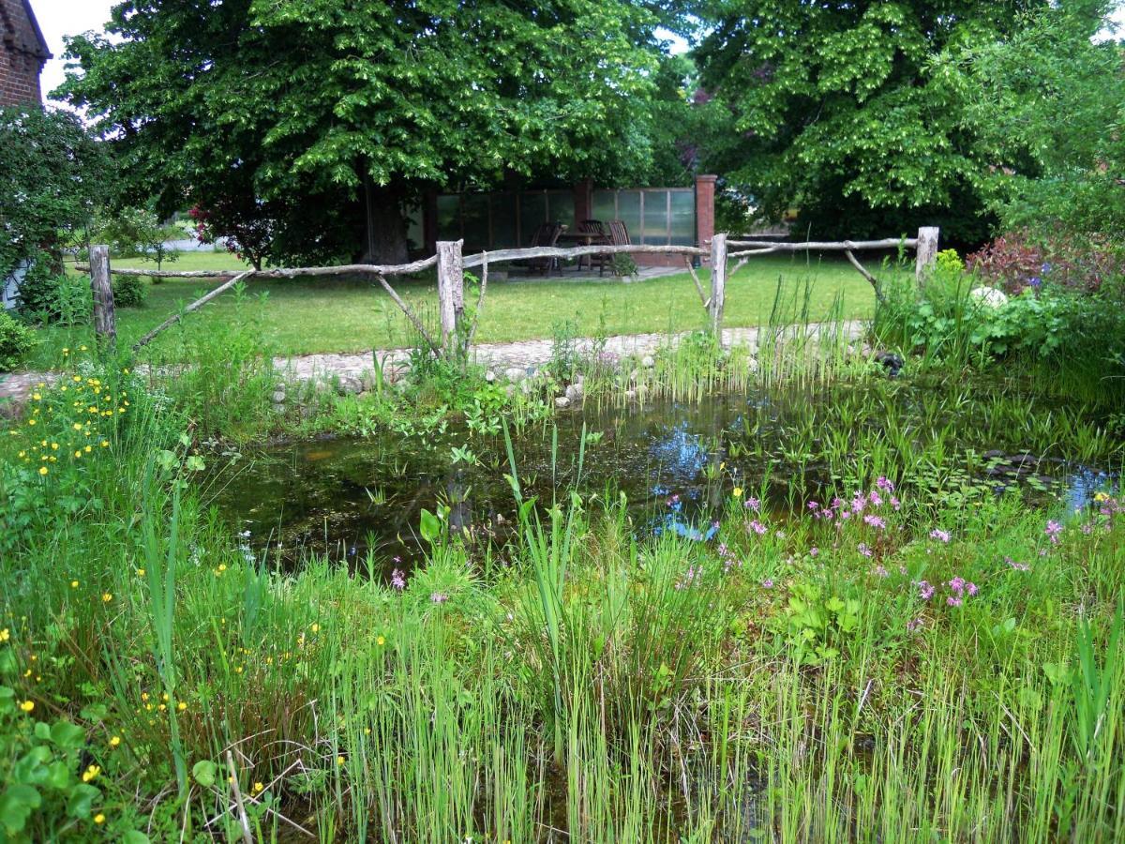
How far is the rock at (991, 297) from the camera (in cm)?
892.2
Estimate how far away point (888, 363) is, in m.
8.695
